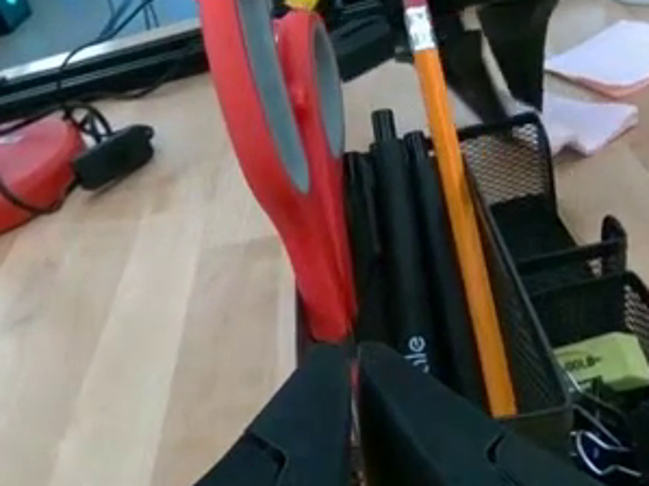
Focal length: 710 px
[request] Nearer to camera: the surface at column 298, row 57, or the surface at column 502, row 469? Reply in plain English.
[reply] The surface at column 502, row 469 is nearer the lens.
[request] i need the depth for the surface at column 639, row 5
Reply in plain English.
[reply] I'd say 514 mm.
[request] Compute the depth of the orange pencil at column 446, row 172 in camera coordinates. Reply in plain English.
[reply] Estimated at 199 mm.
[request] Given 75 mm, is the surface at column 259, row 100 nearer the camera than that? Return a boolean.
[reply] false
